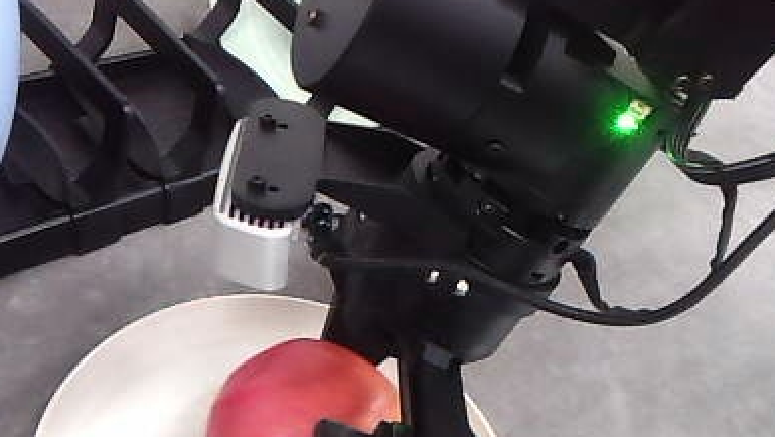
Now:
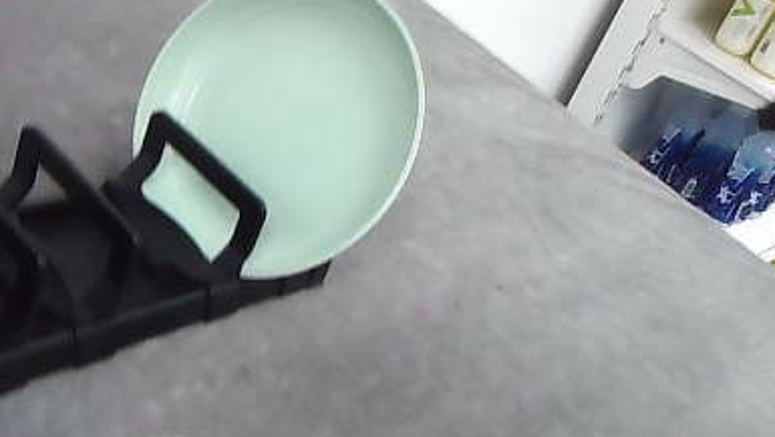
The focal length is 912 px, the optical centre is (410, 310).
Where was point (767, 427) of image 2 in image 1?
out of view
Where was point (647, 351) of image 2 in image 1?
[750, 206]
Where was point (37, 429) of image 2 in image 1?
[132, 282]
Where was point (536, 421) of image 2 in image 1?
[632, 277]
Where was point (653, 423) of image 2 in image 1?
[756, 280]
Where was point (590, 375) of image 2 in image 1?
[689, 231]
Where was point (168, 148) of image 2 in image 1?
out of view
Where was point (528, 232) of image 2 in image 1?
hidden
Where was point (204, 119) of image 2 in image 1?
out of view
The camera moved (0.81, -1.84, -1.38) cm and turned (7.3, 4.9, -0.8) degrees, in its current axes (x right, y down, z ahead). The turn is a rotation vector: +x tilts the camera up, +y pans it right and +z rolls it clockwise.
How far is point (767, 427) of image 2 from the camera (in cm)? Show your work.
Same point in image 1: out of view, so can't triangulate
Depth: about 71.8 cm
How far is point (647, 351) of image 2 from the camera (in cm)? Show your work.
Same point in image 1: (750, 206)
Lens distortion: small
With the camera's turn undone = (750, 206) rotated by (-7.3, -4.9, 0.8) degrees = (662, 328)
Parallax in y = 328 - 351 = -23 px
Pixels from centre = 328 - 310 = 18 px
Depth = (focal length * move down - pixels from centre * move ahead) / parallax = (912 * (-1.84) - 18 * (-1.38)) / (-23) = (-1678.08 - (-24.84)) / (-23) = -1653.24 / (-23) = 71.9 cm
